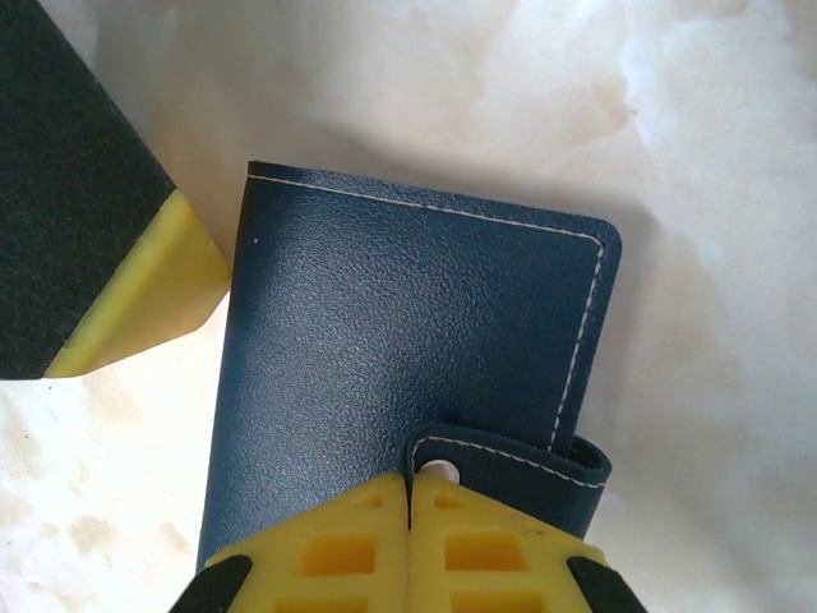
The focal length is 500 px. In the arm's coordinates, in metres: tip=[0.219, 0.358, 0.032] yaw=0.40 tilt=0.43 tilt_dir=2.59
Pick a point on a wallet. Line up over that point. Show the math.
Wallet: pixel (383, 319)
Where the gripper would land: (436, 455)
Gap right in the image ≈ -0.008 m
Gap up in the image ≈ 0.033 m
Image right, in the arm's axes = (cos(yaw), sin(yaw)) = (cos(0.40), sin(0.40)) = (0.921, 0.389)
Image up, in the arm's axes = (-sin(yaw), cos(yaw)) = (-0.389, 0.921)
Move = gap right × image right + gap up × image up = -0.008 × (0.921, 0.389) + 0.033 × (-0.389, 0.921) = (-0.020, 0.027) m
Goal = tip + move = (0.219, 0.358) + (-0.020, 0.027) = (0.199, 0.385) m
Length of the move = √((-0.020)² + 0.027²) = 0.034 m
Lined up already (within 0.02 m)? 0.034 ≥ 0.02, so no
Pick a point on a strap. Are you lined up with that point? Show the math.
Strap: pixel (511, 462)
Where the gripper would land: (436, 455)
Gap right in the image ≈ 0.018 m
Gap up in the image ≈ 0.007 m
Image right, in the arm's axes = (cos(yaw), sin(yaw)) = (cos(0.40), sin(0.40)) = (0.921, 0.389)
Image up, in the arm's axes = (-sin(yaw), cos(yaw)) = (-0.389, 0.921)
Move = gap right × image right + gap up × image up = 0.018 × (0.921, 0.389) + 0.007 × (-0.389, 0.921) = (0.014, 0.013) m
Goal = tip + move = (0.219, 0.358) + (0.014, 0.013) = (0.233, 0.371) m
Length of the move = √(0.014² + 0.013²) = 0.019 m
Lined up (within 0.02 m)? 0.019 < 0.02, so yes
